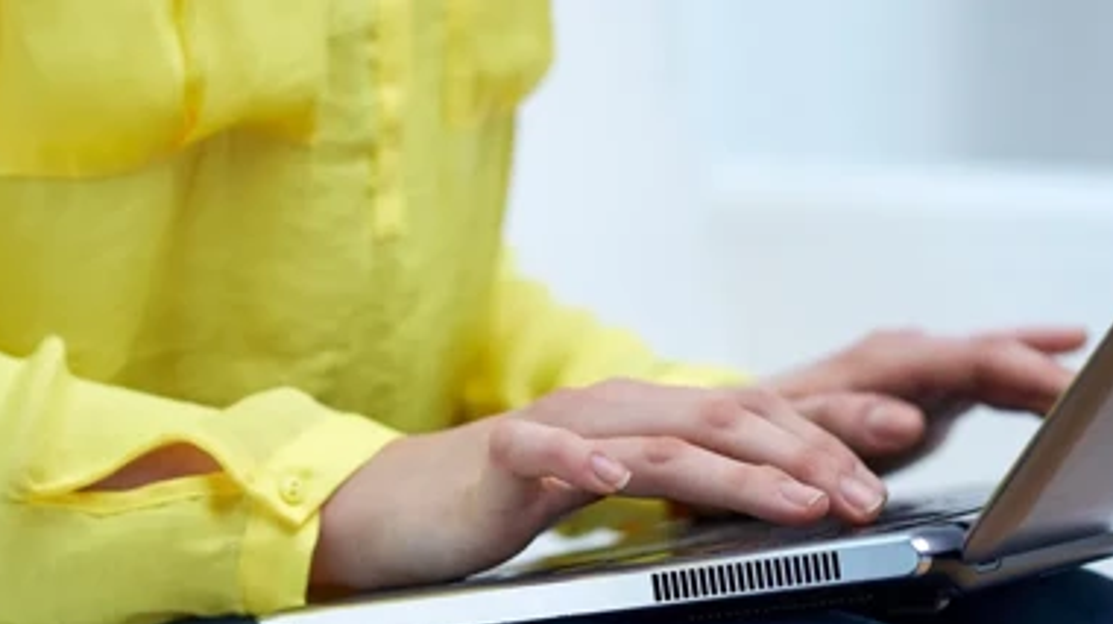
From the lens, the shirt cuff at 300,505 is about 121.2 centimetres away.
